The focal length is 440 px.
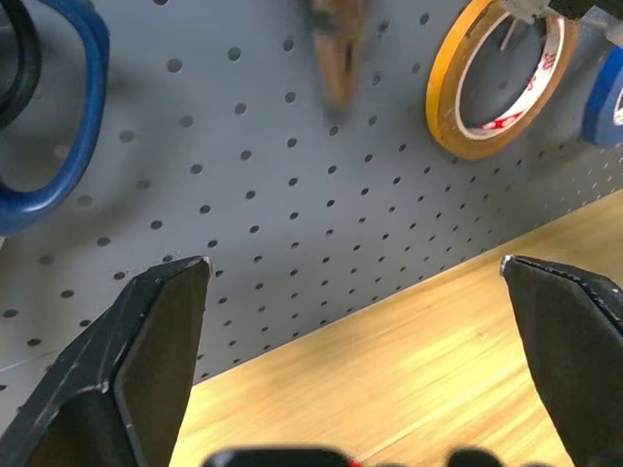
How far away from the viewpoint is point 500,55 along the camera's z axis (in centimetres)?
23.9

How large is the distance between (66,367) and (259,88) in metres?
0.152

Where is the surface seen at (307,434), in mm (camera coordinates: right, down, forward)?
(-3, 131, 283)

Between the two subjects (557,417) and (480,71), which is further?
(480,71)

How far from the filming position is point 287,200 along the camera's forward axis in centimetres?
24.2

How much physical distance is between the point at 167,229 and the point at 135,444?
16.1cm

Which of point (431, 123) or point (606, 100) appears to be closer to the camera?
point (431, 123)

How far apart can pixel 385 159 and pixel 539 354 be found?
17.9cm

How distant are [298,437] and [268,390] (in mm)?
38

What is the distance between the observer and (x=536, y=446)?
10.91 inches

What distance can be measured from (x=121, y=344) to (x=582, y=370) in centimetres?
7.8

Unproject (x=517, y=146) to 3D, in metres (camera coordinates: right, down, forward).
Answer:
(0.148, -0.063, 0.308)

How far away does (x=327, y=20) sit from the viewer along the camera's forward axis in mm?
185

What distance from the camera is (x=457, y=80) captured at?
0.744 ft

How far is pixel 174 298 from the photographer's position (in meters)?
0.083

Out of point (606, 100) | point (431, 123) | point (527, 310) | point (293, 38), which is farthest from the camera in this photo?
point (606, 100)

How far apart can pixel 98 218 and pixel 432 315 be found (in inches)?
9.96

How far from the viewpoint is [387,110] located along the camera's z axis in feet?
0.763

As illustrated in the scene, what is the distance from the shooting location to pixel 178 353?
84mm

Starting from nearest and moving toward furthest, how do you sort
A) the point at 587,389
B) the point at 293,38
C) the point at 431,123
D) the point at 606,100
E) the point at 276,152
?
1. the point at 587,389
2. the point at 293,38
3. the point at 276,152
4. the point at 431,123
5. the point at 606,100

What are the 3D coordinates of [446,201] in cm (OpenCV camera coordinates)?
(9.7, -2.3, 31.2)

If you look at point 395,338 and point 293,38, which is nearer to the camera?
point 293,38

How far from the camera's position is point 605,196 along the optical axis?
0.446m
